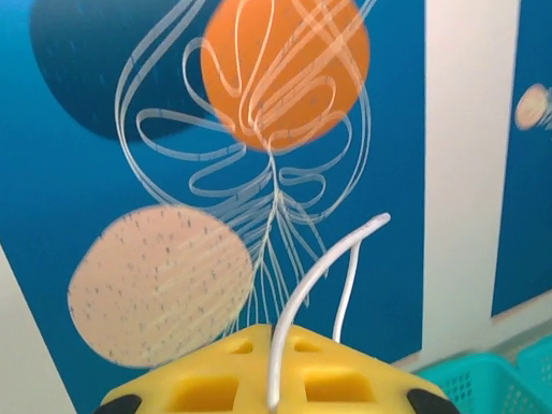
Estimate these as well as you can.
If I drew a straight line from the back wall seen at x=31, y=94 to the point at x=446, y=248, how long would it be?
47.6 centimeters
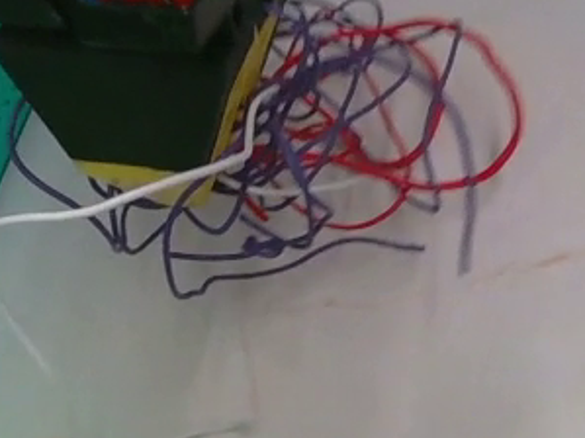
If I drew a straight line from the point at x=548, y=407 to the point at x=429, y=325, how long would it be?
4.5 centimeters
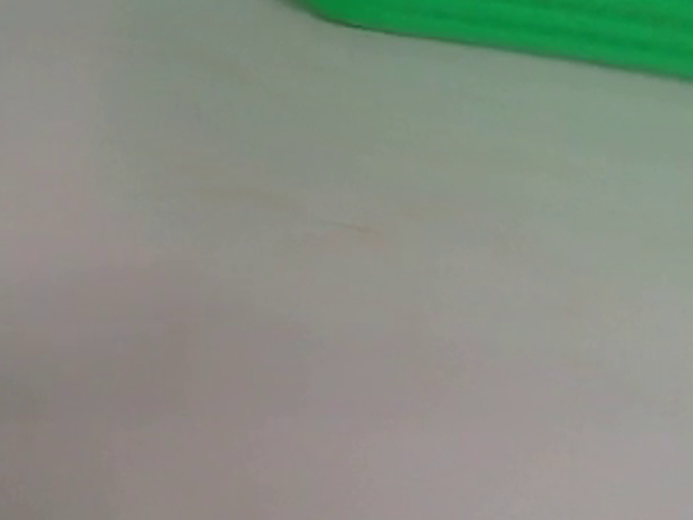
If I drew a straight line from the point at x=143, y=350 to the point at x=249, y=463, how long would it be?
3.2 centimeters
